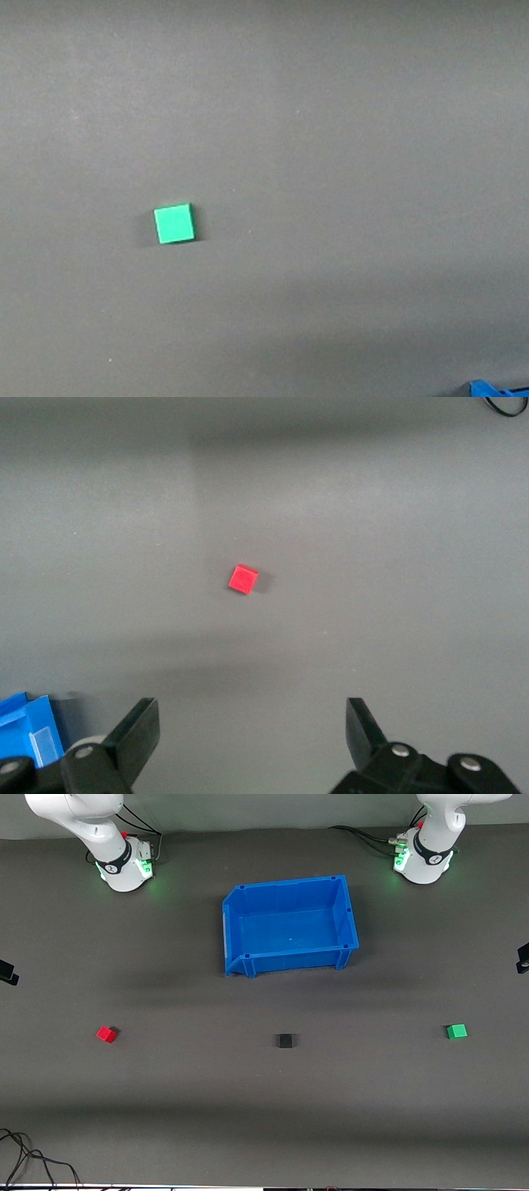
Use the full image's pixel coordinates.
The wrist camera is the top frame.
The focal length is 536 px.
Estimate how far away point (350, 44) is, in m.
0.549
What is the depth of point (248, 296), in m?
0.589
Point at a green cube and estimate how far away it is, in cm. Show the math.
Location: (174, 224)
Edge pixels: (172, 204), (178, 244)
Size in the image = √((178 − 172)² + (244 − 204)²) = 40 px
True size ≈ 4.1 cm
Depth = focal length × true size ÷ size in the image = 536 × 4.1 ÷ 40 = 54.9 cm
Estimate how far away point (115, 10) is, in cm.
54.4
